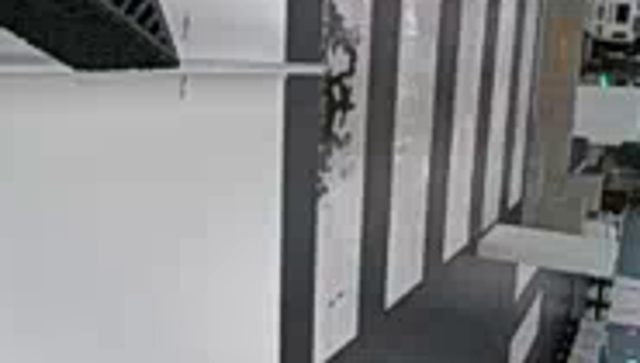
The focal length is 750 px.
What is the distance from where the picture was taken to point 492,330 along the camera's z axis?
581.7 cm

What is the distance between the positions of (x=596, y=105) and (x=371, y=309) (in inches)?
237.65

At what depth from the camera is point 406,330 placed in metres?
3.654

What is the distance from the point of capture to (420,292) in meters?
3.800

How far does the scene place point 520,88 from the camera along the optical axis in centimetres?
572.4

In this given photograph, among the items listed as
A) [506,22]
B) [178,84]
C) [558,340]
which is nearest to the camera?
[178,84]

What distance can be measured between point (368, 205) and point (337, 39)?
71.1 centimetres

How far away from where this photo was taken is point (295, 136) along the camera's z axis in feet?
7.739

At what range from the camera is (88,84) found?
0.442 meters

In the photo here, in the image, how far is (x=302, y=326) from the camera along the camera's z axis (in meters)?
2.521

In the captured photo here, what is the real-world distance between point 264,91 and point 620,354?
14.127 m

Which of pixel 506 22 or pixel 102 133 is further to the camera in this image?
pixel 506 22

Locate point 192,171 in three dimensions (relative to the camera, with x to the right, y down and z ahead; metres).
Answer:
(-0.085, -0.006, 0.536)

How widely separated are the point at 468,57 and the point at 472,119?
393mm

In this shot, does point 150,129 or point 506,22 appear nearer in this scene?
point 150,129

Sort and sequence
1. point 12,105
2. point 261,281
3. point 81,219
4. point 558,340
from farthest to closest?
1. point 558,340
2. point 261,281
3. point 81,219
4. point 12,105

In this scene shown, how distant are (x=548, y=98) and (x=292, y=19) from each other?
5062 millimetres

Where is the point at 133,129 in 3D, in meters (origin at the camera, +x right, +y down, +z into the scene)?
(-0.109, -0.029, 0.477)

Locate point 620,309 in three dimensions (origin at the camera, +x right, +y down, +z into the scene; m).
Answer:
(5.591, 2.363, 13.183)

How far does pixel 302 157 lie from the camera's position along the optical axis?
2.402 m

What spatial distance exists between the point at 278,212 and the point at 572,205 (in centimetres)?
680.3

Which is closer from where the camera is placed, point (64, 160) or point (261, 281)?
point (64, 160)

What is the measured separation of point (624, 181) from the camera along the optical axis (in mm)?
13118
